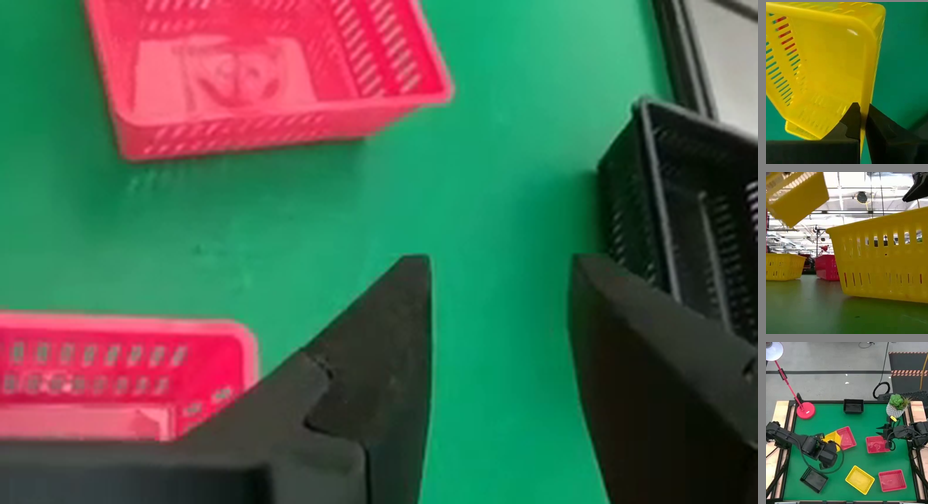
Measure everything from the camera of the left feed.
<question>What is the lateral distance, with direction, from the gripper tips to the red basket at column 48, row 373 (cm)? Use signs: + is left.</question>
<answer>13.1</answer>
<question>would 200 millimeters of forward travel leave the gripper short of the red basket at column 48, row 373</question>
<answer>no</answer>
